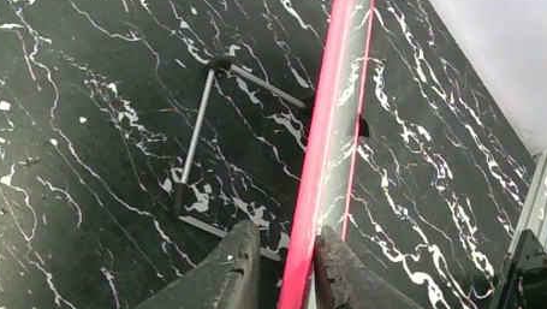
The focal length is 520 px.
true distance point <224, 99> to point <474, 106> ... 43.6 cm.
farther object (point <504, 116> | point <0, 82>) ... Point <504, 116>.
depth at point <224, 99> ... 44.4 cm.
